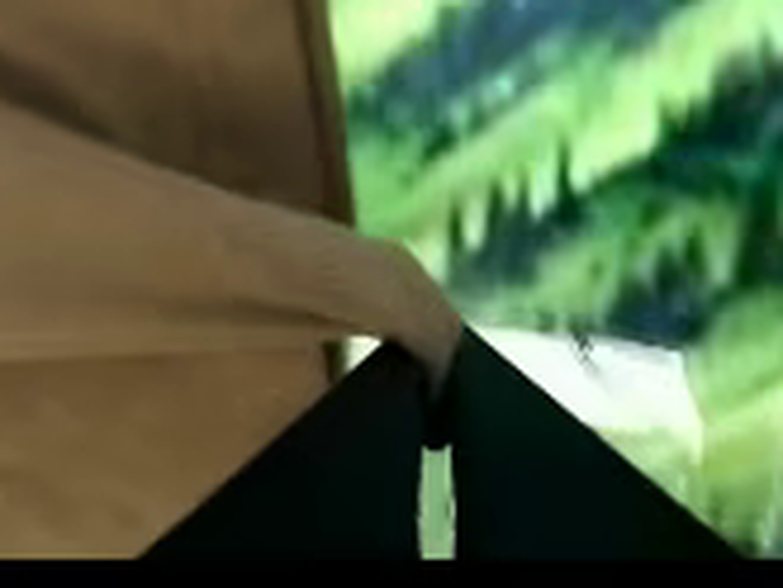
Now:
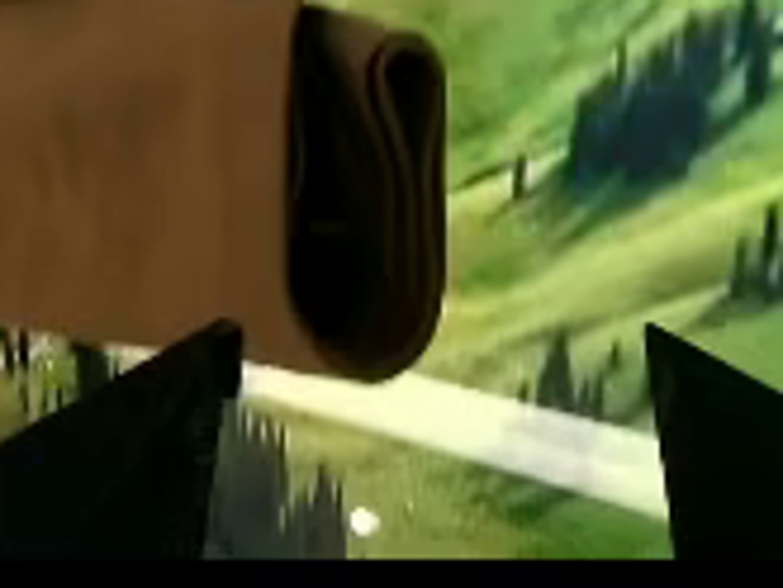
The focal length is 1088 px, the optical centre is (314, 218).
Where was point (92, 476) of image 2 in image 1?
on the gripper
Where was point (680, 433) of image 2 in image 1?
on the gripper
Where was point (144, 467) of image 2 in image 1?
on the gripper
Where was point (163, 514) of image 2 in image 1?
on the gripper
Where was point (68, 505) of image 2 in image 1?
on the gripper
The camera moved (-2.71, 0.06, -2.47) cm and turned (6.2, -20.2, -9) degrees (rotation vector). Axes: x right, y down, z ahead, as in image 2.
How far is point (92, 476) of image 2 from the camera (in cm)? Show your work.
Match in image 1: it moves with the camera, so can't triangulate
Depth by eye ~ 11.5 cm
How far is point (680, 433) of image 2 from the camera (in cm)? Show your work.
Match in image 1: it moves with the camera, so can't triangulate
Depth by eye ~ 14.7 cm
